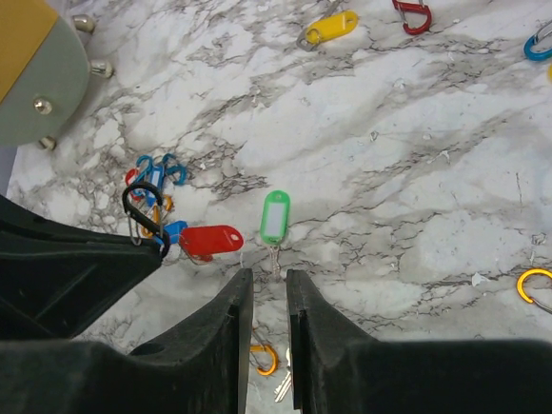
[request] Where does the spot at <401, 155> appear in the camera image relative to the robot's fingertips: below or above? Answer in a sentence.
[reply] The spot at <401, 155> appears above the robot's fingertips in the camera image.
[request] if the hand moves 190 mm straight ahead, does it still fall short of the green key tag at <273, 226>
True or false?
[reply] false
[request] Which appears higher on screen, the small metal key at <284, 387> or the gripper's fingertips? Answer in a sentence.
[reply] In the picture, the gripper's fingertips appear higher than the small metal key at <284, 387>.
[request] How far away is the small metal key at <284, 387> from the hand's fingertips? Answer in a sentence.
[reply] Distance is 183 mm.
